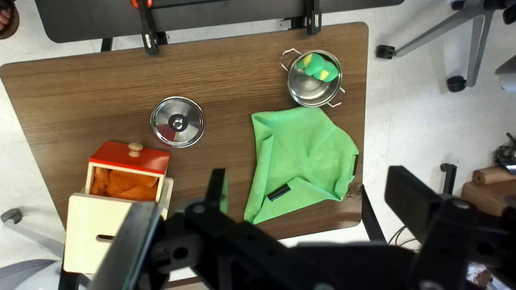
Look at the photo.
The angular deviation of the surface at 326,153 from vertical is 81 deg.
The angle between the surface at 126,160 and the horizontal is 87 deg.
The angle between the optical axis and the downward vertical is 23 deg.
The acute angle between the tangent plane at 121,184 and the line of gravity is 50 deg.
